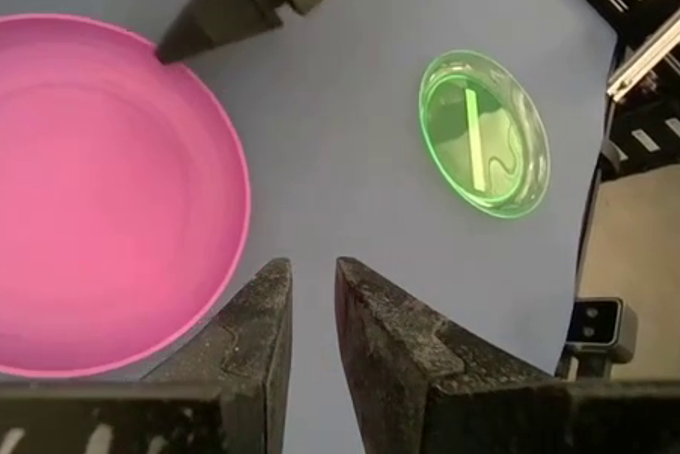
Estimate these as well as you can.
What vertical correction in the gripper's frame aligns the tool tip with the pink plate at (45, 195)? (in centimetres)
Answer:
Down 3 centimetres.
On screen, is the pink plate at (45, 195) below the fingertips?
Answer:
No.
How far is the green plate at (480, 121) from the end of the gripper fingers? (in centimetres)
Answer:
38 centimetres.
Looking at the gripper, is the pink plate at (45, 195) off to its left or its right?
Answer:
Left.
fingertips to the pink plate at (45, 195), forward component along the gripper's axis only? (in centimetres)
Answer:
14 centimetres.
